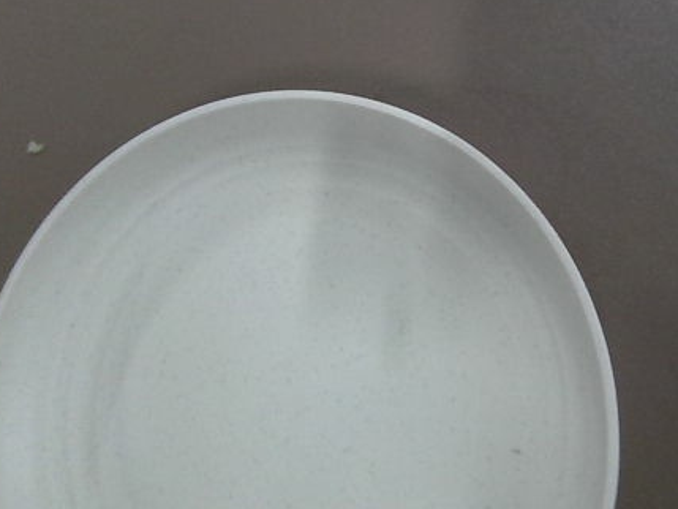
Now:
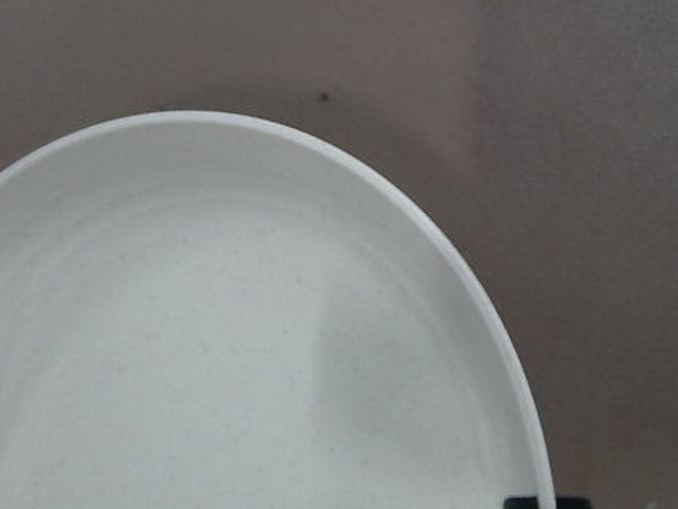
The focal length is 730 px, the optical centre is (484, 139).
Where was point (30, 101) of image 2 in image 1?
[102, 81]
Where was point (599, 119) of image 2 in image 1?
[595, 144]
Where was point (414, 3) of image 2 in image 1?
[447, 31]
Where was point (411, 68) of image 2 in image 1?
[441, 86]
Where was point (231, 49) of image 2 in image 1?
[286, 54]
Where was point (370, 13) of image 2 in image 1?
[409, 35]
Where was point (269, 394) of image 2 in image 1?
[310, 346]
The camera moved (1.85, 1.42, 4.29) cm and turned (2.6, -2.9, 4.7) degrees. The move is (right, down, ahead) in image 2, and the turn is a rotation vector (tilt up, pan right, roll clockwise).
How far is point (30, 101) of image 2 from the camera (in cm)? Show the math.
In image 1: (102, 81)
Lens distortion: small
Without the rotation = (102, 81) rotated by (-2.6, 2.9, -4.7) degrees = (146, 144)
Parallax in x = 146 - 30 = 116 px
Pixels from centre = 146 - 484 = -338 px
Depth = (focal length × move right - pixels from centre × move ahead) / parallax = (730 × 1.85 - (-338) × 4.29) / 116 = (1350.5 - (-1450.02)) / 116 = 2800.52 / 116 = 24.1 cm
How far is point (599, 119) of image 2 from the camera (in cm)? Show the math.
In image 1: (595, 144)
Lens distortion: small
Without the rotation = (595, 144) rotated by (-2.6, 2.9, -4.7) degrees = (635, 167)
Parallax in y = 167 - 119 = 48 px
Pixels from centre = 167 - 139 = 28 px
Depth = (focal length × move down - pixels from centre × move ahead) / parallax = (730 × 1.42 - 28 × 4.29) / 48 = (1036.6 - 120.12) / 48 = 916.48 / 48 = 19.1 cm
